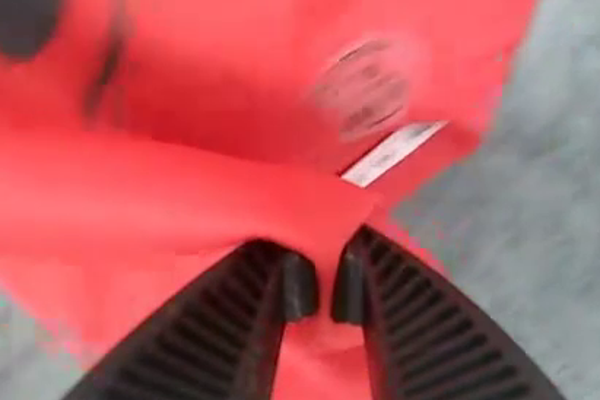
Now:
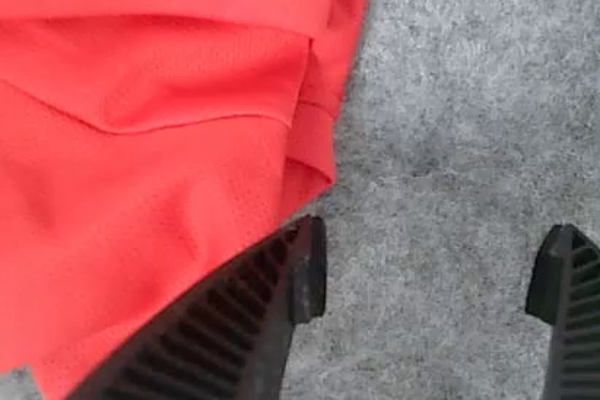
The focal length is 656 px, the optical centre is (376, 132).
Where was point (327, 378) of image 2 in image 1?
hidden
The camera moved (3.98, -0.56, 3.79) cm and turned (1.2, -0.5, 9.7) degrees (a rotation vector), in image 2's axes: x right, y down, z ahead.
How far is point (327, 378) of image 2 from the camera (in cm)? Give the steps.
Same point in image 1: hidden, so can't triangulate
Estimated depth: about 18.8 cm
